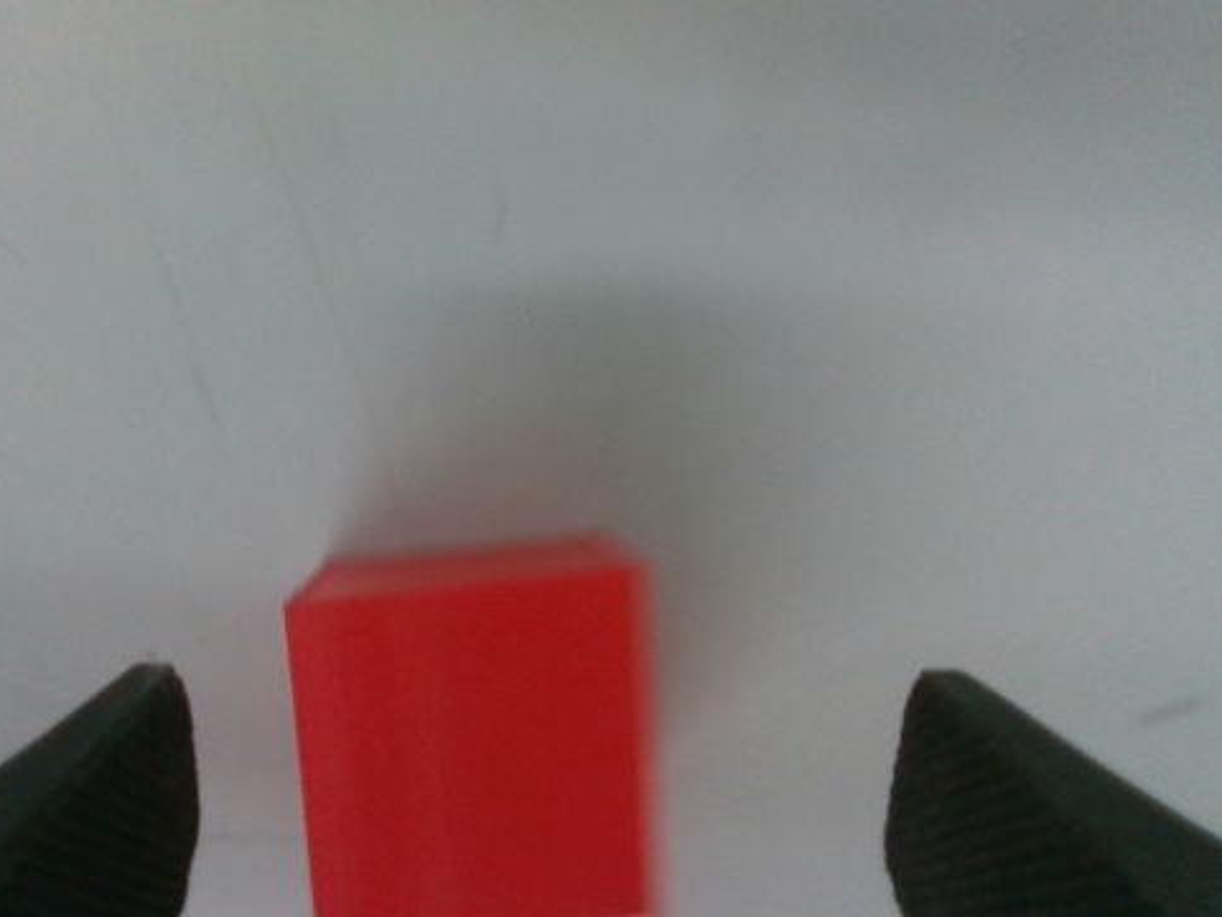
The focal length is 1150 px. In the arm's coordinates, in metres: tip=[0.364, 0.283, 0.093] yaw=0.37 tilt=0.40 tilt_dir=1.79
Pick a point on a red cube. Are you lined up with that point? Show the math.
Red cube: at (512, 750)
Spot straight below the gripper: (500, 713)
Offset right in the picture ≈ 0.002 m
Offset up in the picture ≈ -0.005 m
Picture right, in the arm's axes = (cos(yaw), sin(yaw)) = (cos(0.37), sin(0.37)) = (0.932, 0.362)
Picture up, in the arm's axes = (-sin(yaw), cos(yaw)) = (-0.362, 0.932)
Move = offset right × picture right + offset up × picture up = 0.002 × (0.932, 0.362) + (-0.005) × (-0.362, 0.932) = (0.004, -0.004) m
New position = tip + move = (0.364, 0.283) + (0.004, -0.004) = (0.368, 0.279) m
Distance to move = √(0.004² + (-0.004)²) = 0.006 m
Lined up (within 0.02 m)? 0.006 < 0.02, so yes
